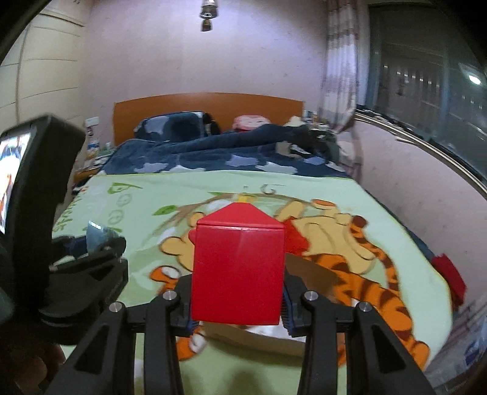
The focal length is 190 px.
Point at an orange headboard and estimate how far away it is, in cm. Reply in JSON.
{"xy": [207, 106], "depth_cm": 151.6}
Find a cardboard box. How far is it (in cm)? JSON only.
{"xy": [313, 273], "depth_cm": 33.6}
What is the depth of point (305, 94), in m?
1.67
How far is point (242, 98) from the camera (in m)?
1.55
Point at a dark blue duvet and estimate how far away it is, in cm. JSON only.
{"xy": [212, 151], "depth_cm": 122.5}
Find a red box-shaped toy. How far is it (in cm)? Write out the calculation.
Location: (239, 267)
Edge pixels: (193, 264), (285, 264)
Span in pixels = 285 - 193 = 92 px
Actual span ~ 4.0 cm
Distance from the camera = focal length * actual span / span in pixels = 190 * 4.0 / 92 = 8.3 cm
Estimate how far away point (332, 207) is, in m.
0.79
